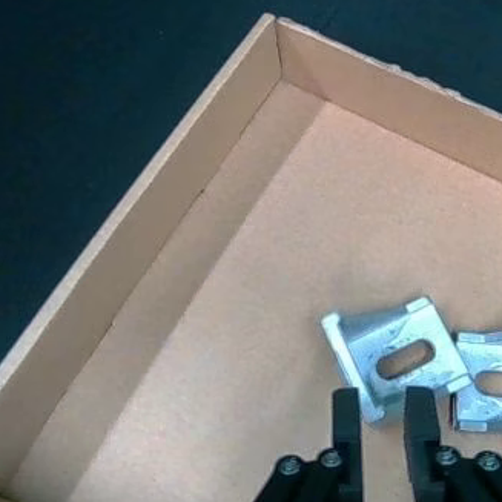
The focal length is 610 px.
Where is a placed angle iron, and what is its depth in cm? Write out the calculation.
Pixel: (393, 359)
Edge pixels: (343, 374), (448, 329)
Span in the image = sqrt((448 - 343)^2 + (374 - 329)^2) = 114 px
True span: about 4.2 cm
Distance from the camera = focal length * true span / span in the image = 610 * 4.2 / 114 = 22.5 cm
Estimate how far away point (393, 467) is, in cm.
21.1
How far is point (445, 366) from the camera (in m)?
0.215
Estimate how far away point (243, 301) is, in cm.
23.4
